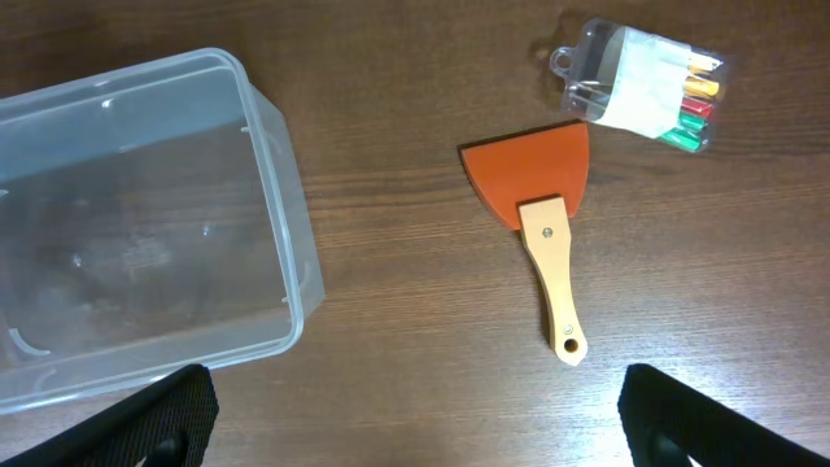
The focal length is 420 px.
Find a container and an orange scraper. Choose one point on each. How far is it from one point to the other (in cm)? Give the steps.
Container: pixel (160, 265), depth ≈ 35.5 cm
Orange scraper: pixel (528, 167), depth ≈ 32.8 cm
Gap in the image plane ≈ 31.4 cm
Depth gap = 35.5 - 32.8 = 2.7 cm
Distance = sqrt(gap in the image plane^2 + depth gap^2) = sqrt(31.4^2 + 2.7^2) = 31.5 cm
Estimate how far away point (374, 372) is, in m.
0.35
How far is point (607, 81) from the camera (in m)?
0.30
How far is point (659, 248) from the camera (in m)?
0.33
